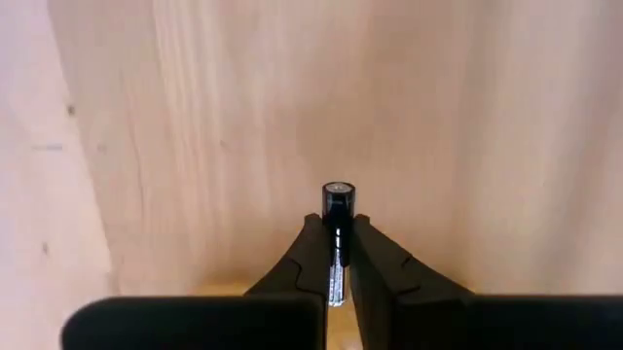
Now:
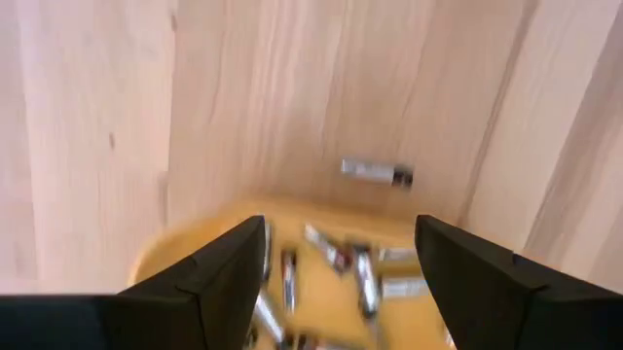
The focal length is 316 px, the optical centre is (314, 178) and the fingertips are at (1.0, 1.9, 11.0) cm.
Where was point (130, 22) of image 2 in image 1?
[23, 120]
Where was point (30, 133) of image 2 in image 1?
out of view
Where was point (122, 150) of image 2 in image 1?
[57, 257]
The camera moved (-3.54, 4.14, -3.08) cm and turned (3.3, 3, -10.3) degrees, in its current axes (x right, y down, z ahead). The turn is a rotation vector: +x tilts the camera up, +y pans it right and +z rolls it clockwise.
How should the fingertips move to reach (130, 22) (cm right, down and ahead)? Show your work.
Same point in image 1: (23, 120)
Lens distortion: small
Corrected for the turn = (23, 120) rotated by (-3.3, -3, 10.3) degrees = (10, 82)
Shift in x = 10 - 130 = -120 px
Pixels from centre = 10 - 314 = -304 px
Depth = (focal length * move right - pixels from centre * move ahead) / shift = (316 * (-3.54) - (-304) * (-3.08)) / (-120) = (-1118.64 - 936.32) / (-120) = -2054.96 / (-120) = 17.1 cm
Right of the camera = (x - centre x) * depth / focal length = (130 - 314) * 17.1 / 316 = -10.0 cm
Down from the camera = (y - centre y) * depth / focal length = (22 - 178) * 17.1 / 316 = -8.4 cm
From the fingertips = (right, down, depth) - fingertips = (-10.0, -8.4, 17.1) - (1.0, 1.9, 11.0) = (-11.0, -10.3, 6.1) cm
If I closed now, would that point be between the fingertips? no
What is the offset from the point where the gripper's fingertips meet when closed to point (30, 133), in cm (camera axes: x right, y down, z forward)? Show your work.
Same point in image 1: out of view, so can't triangulate
Depth ~ 18.8 cm
Right of the camera ~ -17.1 cm
Down from the camera ~ -2.7 cm
From the fingertips = (right, down, depth) - fingertips = (-17.1, -2.7, 18.8) - (1.0, 1.9, 11.0) = (-18.1, -4.6, 7.8) cm
If I closed now, would that point be between the fingertips? no
